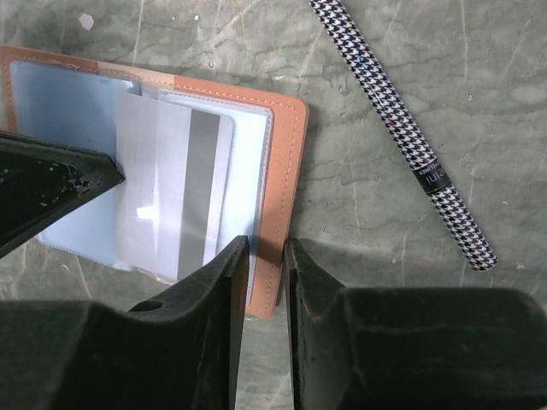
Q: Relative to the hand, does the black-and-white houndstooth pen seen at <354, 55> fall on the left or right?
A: right
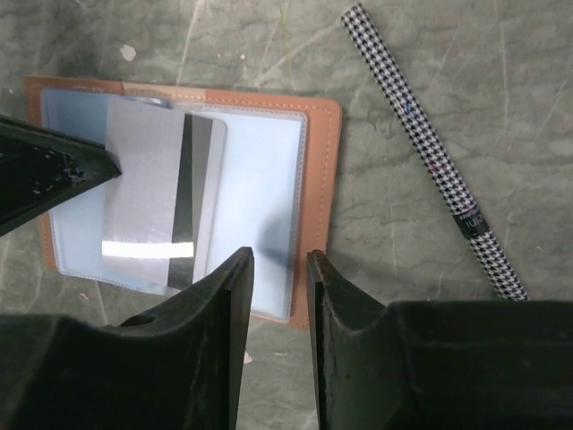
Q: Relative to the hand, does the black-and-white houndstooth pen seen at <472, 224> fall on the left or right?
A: right
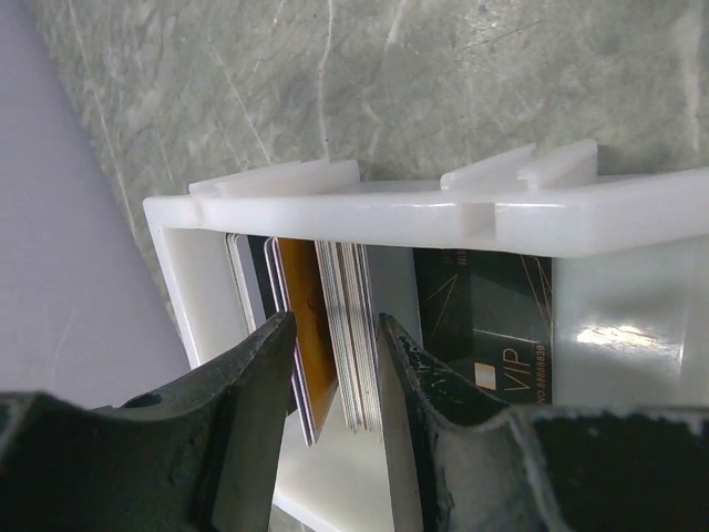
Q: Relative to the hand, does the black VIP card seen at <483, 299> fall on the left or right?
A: right
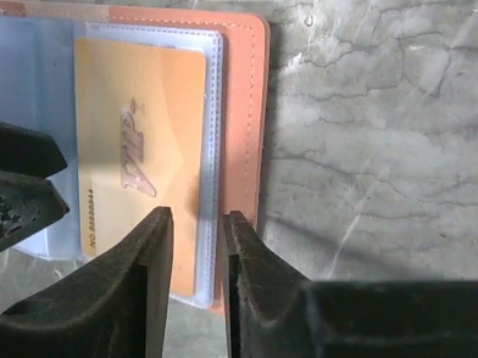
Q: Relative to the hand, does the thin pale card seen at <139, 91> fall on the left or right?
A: left
